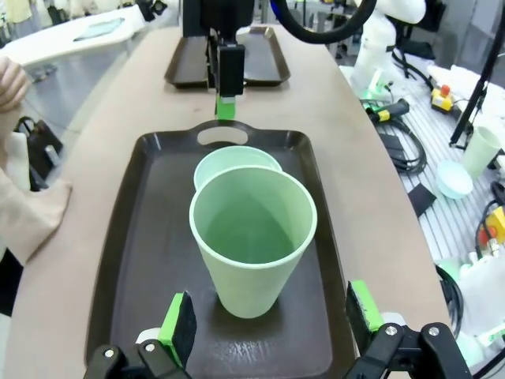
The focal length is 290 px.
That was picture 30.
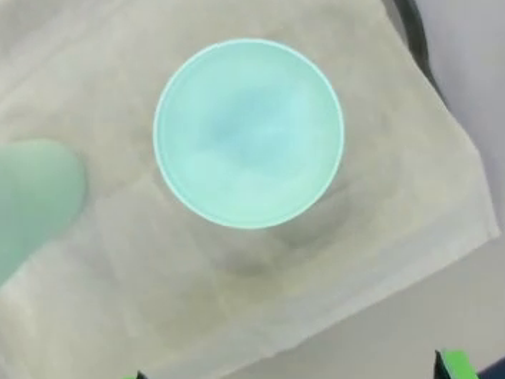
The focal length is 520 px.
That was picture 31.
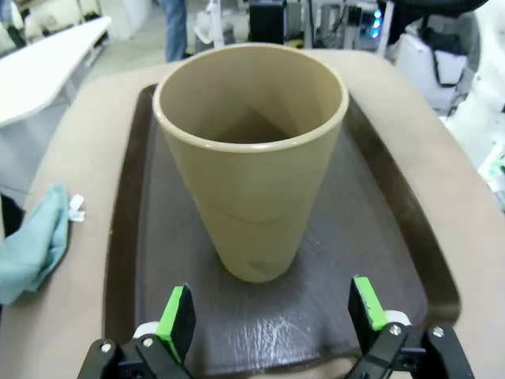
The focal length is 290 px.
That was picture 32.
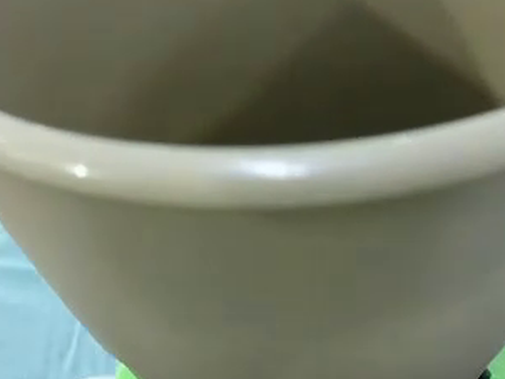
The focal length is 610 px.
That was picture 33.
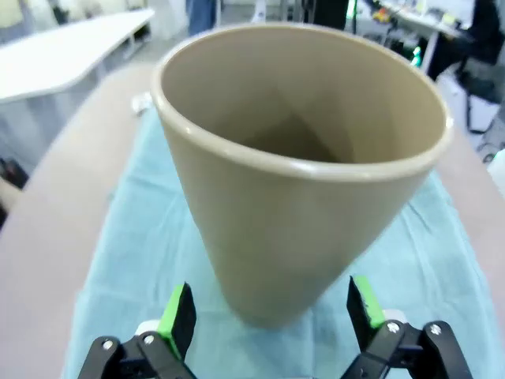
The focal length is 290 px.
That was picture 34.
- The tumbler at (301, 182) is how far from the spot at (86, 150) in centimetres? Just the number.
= 33.7
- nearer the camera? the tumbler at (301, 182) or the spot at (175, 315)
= tumbler at (301, 182)
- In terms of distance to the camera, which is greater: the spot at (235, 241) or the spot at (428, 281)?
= spot at (428, 281)
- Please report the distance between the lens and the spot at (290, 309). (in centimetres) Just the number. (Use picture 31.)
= 38.8
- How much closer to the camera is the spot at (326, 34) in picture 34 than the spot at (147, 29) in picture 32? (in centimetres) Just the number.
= 290.6
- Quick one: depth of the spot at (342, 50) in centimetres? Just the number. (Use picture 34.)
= 9.6
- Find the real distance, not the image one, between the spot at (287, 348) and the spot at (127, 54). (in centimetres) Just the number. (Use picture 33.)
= 6.8
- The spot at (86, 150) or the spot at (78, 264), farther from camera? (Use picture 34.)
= spot at (86, 150)
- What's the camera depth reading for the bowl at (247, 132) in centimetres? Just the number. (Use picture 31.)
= 33.8
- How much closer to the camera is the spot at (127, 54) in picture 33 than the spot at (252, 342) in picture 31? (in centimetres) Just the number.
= 28.7
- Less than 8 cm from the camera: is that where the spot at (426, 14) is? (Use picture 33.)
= Nope
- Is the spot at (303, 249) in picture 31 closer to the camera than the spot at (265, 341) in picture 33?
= Nope
